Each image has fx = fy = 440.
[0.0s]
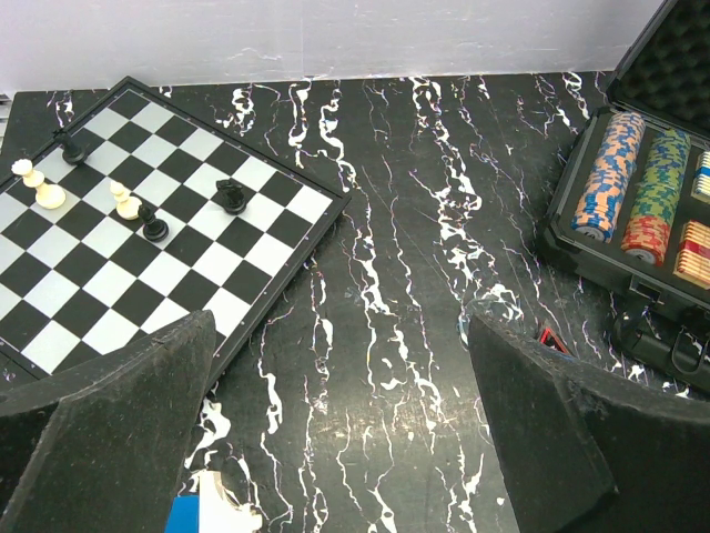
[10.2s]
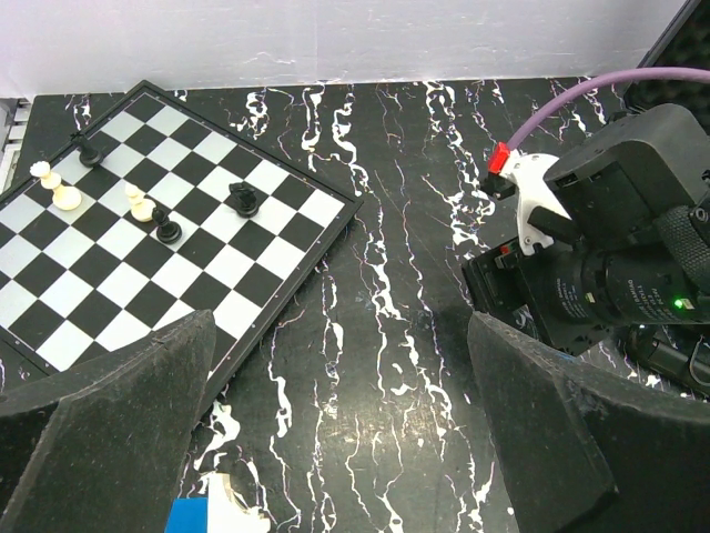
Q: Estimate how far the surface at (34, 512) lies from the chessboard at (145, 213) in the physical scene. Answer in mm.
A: 405 millimetres
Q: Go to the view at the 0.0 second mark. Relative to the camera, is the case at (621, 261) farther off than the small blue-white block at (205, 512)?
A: yes
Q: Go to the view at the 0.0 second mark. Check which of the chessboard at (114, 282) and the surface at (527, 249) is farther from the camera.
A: the surface at (527, 249)
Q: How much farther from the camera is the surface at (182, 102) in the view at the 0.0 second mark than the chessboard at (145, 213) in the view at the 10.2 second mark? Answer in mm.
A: 103 millimetres
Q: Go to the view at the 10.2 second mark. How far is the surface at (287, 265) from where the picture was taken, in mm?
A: 428 millimetres
